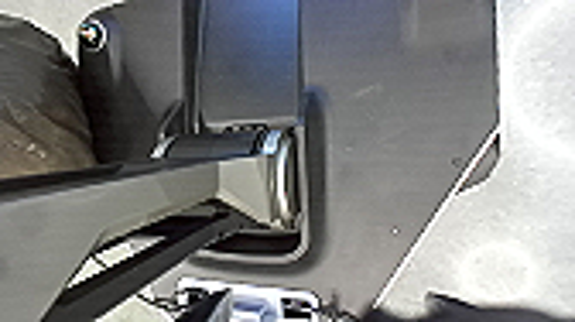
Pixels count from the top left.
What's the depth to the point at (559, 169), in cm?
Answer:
about 55.5 centimeters
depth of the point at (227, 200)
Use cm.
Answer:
about 28.3 centimeters
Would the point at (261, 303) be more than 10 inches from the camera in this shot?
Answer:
yes
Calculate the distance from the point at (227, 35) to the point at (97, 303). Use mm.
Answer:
about 418 millimeters
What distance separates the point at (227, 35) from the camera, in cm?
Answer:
about 48.3 centimeters
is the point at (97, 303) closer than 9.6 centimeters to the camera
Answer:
no
